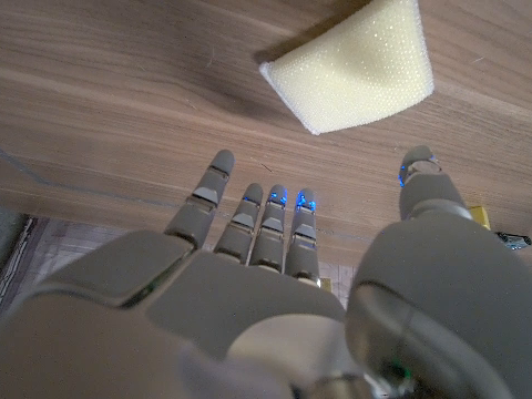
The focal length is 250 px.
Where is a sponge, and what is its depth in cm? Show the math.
Position in the image: (354, 77)
Edge pixels: (334, 28), (384, 117)
Size in the image = sqrt((384 - 334)^2 + (117 - 28)^2) = 102 px
True size ≈ 7.2 cm
Distance = focal length * true size / size in the image = 250 * 7.2 / 102 = 17.6 cm
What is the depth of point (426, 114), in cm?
21.9
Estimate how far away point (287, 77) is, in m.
0.176
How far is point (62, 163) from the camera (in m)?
0.364
